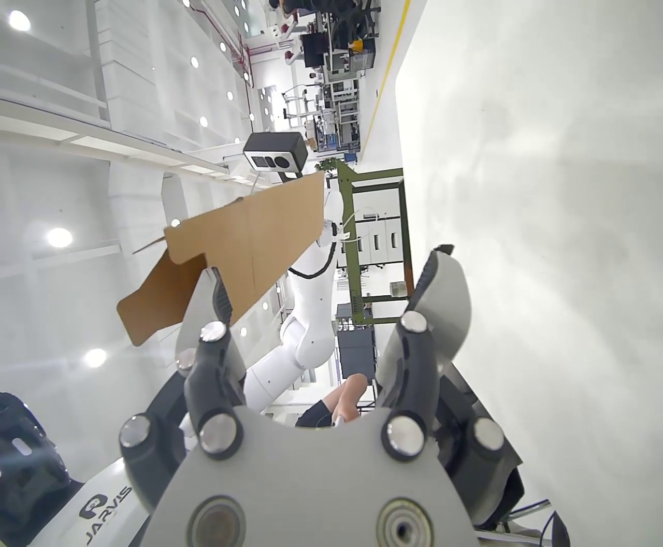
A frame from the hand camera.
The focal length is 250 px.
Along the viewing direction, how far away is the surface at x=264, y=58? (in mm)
~5457 mm.
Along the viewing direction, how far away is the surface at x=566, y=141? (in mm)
~161 mm.
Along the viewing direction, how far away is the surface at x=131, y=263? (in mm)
~3528 mm.
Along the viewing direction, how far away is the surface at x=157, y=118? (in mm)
~4026 mm.
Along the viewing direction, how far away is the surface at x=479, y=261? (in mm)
~313 mm.
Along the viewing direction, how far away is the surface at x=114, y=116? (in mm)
~3451 mm.
